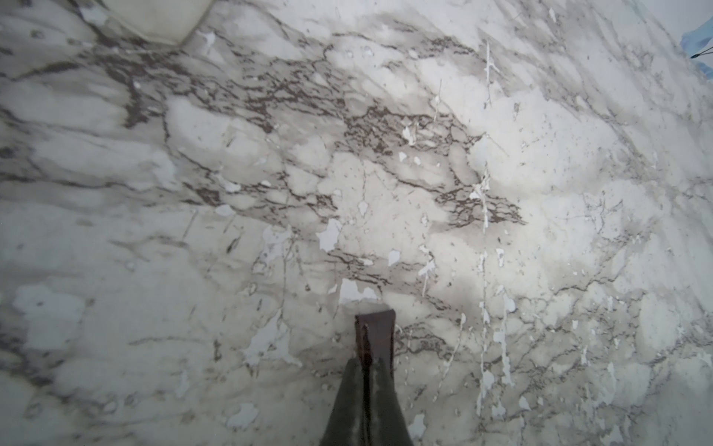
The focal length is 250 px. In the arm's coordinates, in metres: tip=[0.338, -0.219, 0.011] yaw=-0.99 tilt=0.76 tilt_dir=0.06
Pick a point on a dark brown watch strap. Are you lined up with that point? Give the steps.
Dark brown watch strap: at (375, 331)
Going straight down, the gripper lands at: (359, 369)
Offset right in the picture ≈ 0.005 m
Offset up in the picture ≈ 0.012 m
Picture right, in the arm's axes = (cos(yaw), sin(yaw)) = (cos(-0.99), sin(-0.99)) = (0.549, -0.836)
Picture up, in the arm's axes = (-sin(yaw), cos(yaw)) = (0.836, 0.549)
Move = offset right * picture right + offset up * picture up = 0.005 * (0.549, -0.836) + 0.012 * (0.836, 0.549) = (0.013, 0.002) m
Goal = tip + move = (0.338, -0.219) + (0.013, 0.002) = (0.351, -0.217) m
Length of the move = sqrt(0.013^2 + 0.002^2) = 0.013 m
Lined up (within 0.02 m)? 0.013 < 0.02, so yes
